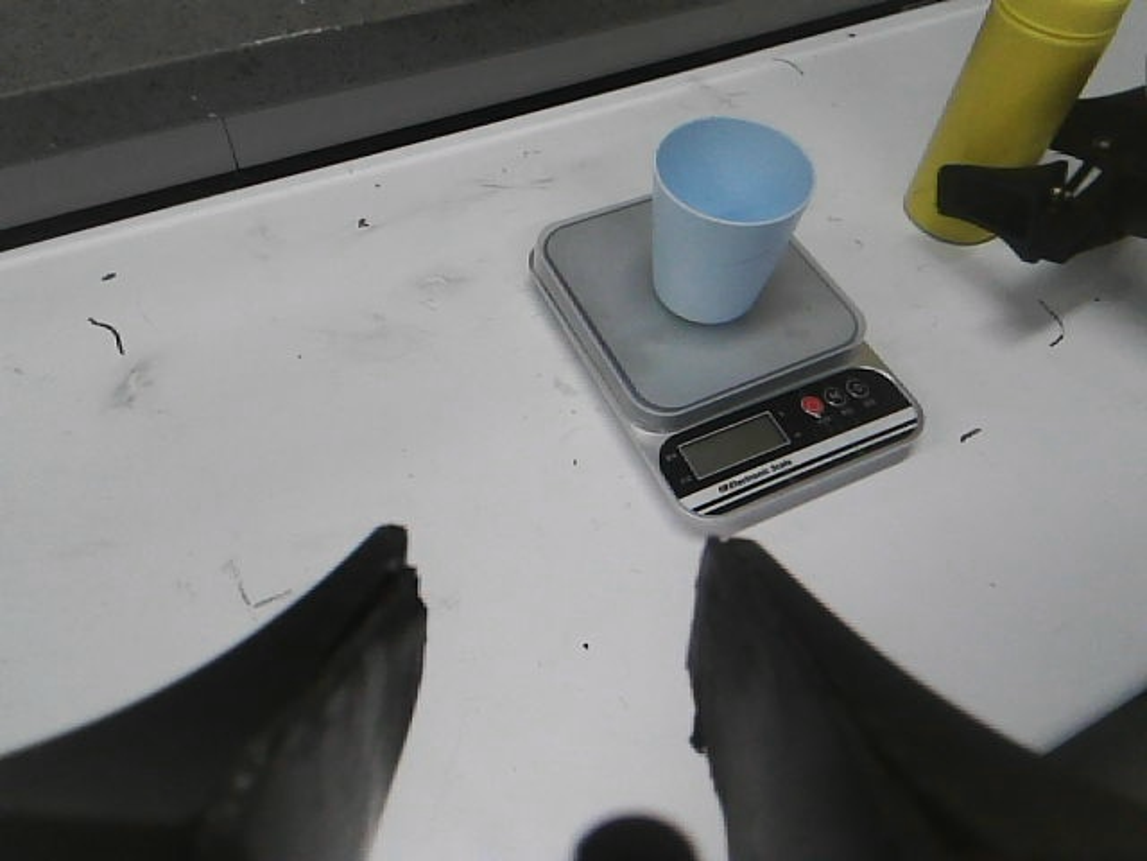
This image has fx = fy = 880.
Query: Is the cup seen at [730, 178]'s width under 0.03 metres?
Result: no
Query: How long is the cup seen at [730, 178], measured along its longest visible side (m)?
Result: 0.099 metres
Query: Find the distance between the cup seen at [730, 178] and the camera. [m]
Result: 0.450 metres
